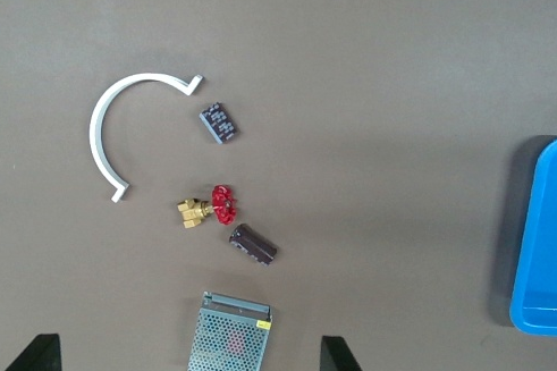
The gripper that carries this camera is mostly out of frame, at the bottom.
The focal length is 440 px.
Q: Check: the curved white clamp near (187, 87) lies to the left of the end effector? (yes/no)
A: Yes.
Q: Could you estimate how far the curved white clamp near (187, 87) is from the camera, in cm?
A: 54.7 cm.
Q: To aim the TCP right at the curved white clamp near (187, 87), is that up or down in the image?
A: Up.
